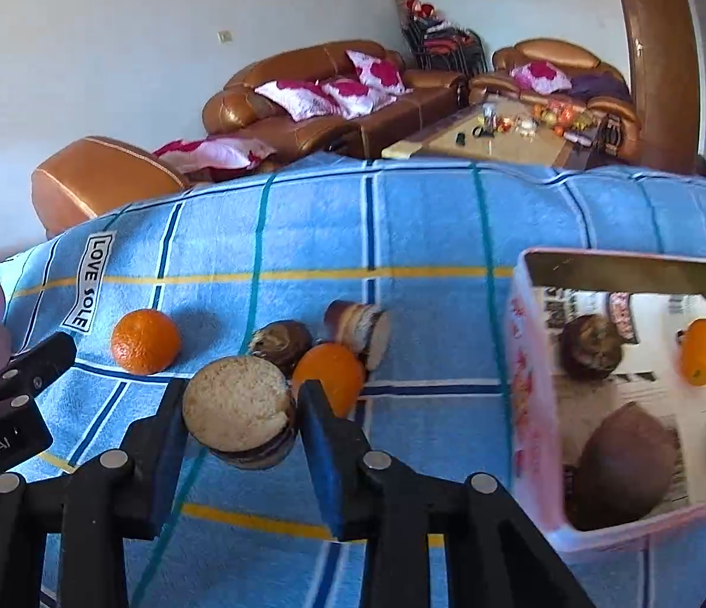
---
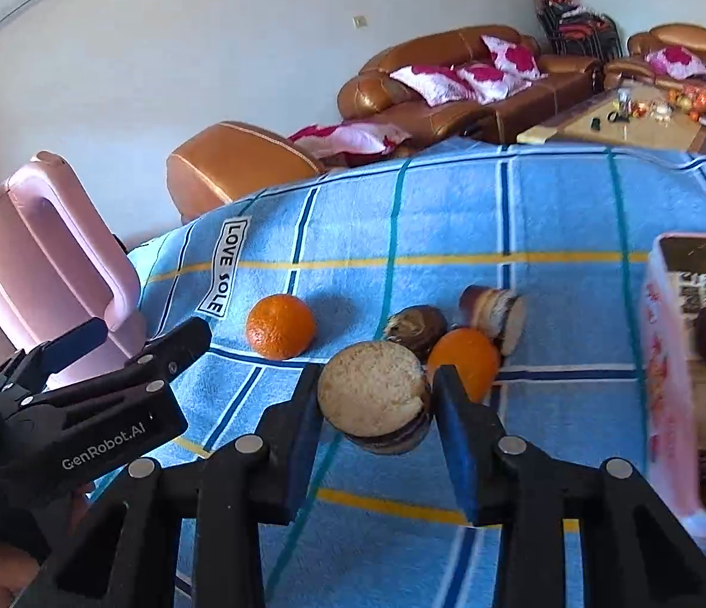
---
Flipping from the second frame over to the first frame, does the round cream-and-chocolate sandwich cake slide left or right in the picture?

left

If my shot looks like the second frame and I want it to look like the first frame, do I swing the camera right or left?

right

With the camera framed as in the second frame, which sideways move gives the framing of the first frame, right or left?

right

